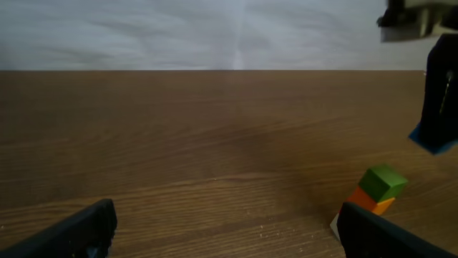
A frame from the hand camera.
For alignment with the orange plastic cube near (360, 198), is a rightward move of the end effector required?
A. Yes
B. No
A. Yes
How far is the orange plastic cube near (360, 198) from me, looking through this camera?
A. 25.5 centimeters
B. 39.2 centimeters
A. 25.5 centimeters
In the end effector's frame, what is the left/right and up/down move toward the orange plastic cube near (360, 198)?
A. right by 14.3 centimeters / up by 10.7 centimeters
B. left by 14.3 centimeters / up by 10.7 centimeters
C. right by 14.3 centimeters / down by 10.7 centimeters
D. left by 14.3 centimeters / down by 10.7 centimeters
C. right by 14.3 centimeters / down by 10.7 centimeters
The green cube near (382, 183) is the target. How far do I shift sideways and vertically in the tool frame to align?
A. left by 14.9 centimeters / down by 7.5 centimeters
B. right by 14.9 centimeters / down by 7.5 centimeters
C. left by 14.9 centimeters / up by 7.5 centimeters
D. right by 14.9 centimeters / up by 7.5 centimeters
B. right by 14.9 centimeters / down by 7.5 centimeters
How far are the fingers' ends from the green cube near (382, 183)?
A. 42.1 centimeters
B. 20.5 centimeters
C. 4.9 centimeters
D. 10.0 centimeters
B. 20.5 centimeters
